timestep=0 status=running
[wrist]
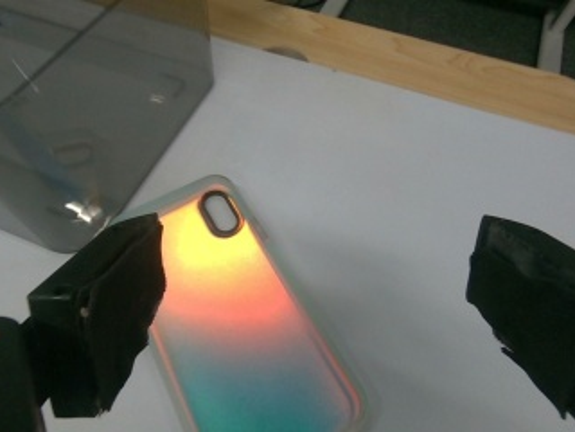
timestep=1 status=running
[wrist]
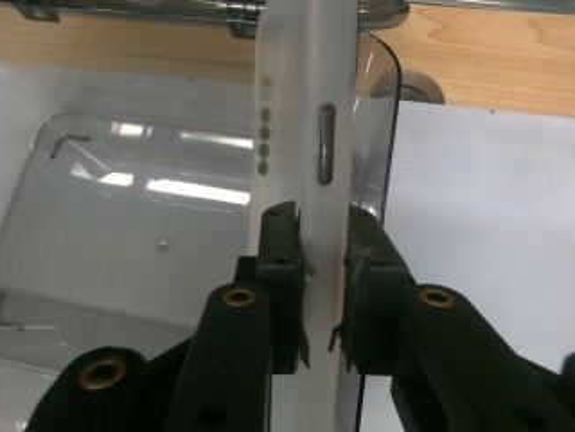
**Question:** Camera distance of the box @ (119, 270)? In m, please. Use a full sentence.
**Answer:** Seen from the camera, the box @ (119, 270) lies at a depth of 0.234 m.

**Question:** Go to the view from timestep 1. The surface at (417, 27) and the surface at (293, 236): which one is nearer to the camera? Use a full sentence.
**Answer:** Of the surface at (417, 27) and the surface at (293, 236), the camera is closer to the surface at (293, 236).

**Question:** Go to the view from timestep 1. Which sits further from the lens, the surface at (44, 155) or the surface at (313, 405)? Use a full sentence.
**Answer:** As for the surface at (313, 405) and the surface at (44, 155), the farther away is the surface at (44, 155).

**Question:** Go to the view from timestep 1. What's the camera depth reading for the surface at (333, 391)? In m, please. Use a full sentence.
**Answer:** The camera sees the surface at (333, 391) at a depth of 0.091 m.

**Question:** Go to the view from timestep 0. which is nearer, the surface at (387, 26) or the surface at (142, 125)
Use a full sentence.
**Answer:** Of the surface at (387, 26) and the surface at (142, 125), the shallower in depth is the surface at (142, 125).

